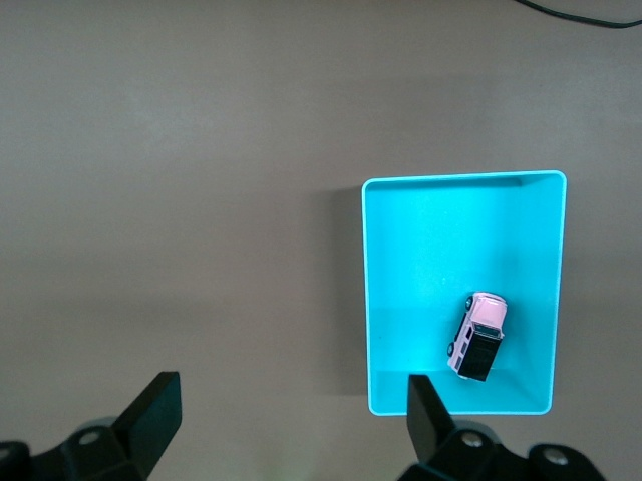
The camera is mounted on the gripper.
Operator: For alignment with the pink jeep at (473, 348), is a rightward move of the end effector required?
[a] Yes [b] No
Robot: [a] Yes
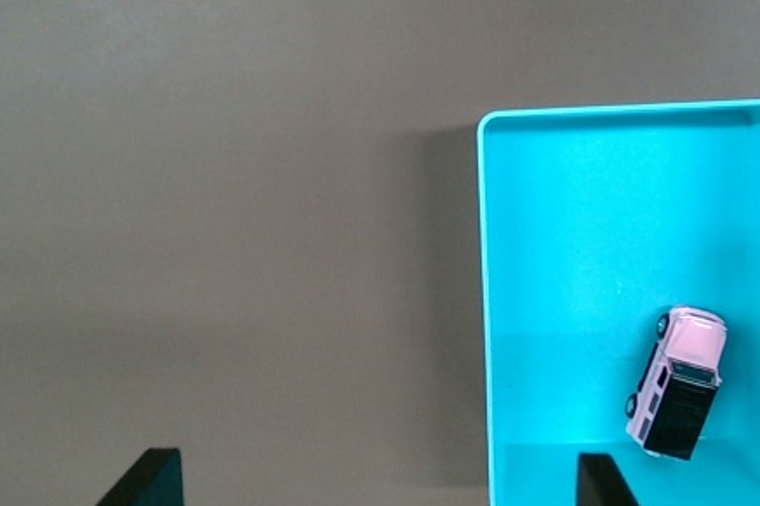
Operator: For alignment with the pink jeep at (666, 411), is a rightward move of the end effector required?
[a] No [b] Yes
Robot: [b] Yes
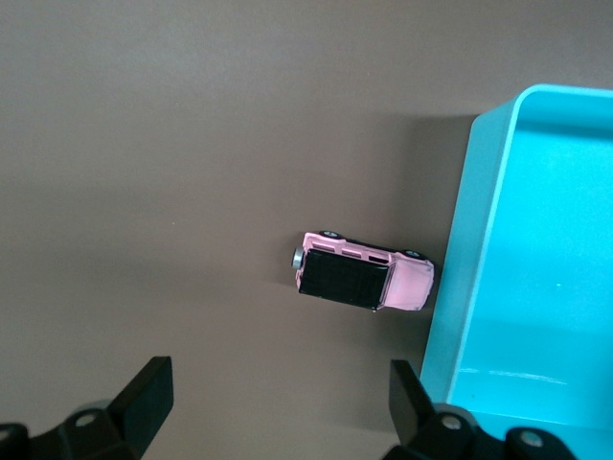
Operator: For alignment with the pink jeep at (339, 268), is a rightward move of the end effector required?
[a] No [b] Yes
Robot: [b] Yes
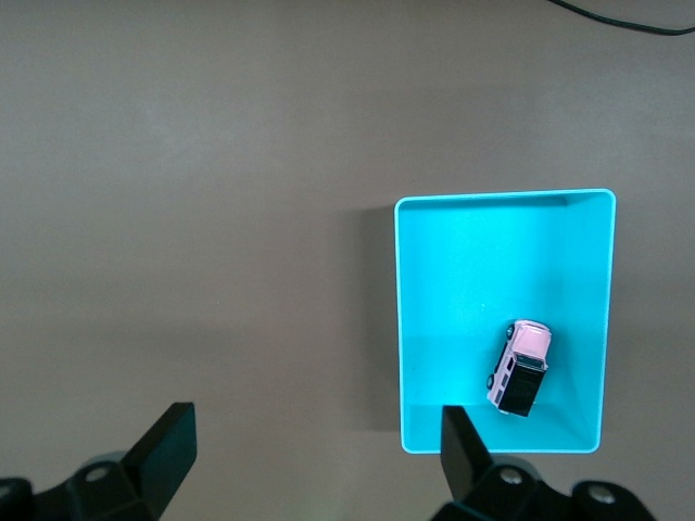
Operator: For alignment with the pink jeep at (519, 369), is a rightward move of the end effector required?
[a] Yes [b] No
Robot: [a] Yes
